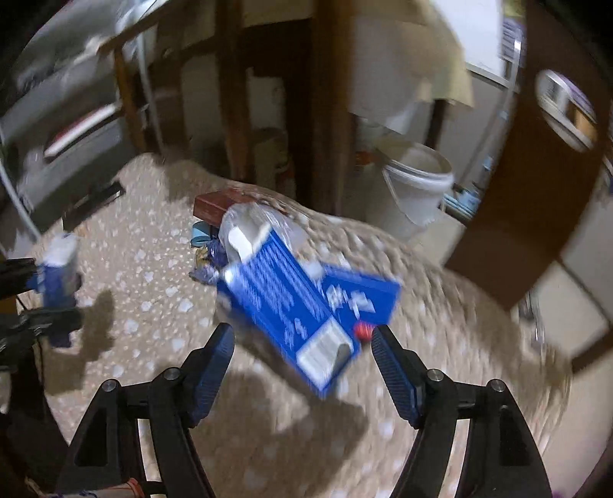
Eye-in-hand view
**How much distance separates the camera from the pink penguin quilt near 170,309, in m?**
I don't see any pink penguin quilt in this image.

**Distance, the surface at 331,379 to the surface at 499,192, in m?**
It comes to 0.174 m.

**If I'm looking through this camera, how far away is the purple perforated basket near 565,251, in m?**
I don't see any purple perforated basket in this image.

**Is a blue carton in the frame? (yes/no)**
yes

